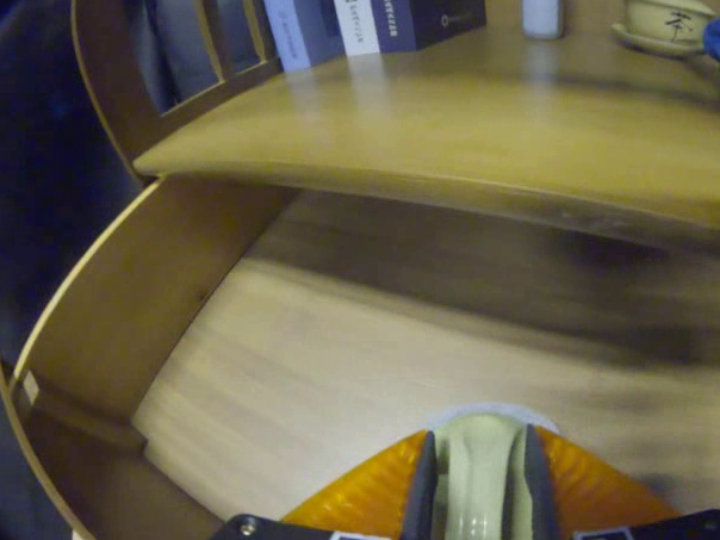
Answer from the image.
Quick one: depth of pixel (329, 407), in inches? Its depth is about 8.8 in.
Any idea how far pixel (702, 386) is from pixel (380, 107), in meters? ~0.245 m
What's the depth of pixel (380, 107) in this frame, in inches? 6.9 in, roughly.
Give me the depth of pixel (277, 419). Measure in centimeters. 23.0 cm, roughly.
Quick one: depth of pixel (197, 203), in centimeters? Approximately 28.2 cm.
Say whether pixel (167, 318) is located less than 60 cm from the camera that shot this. yes
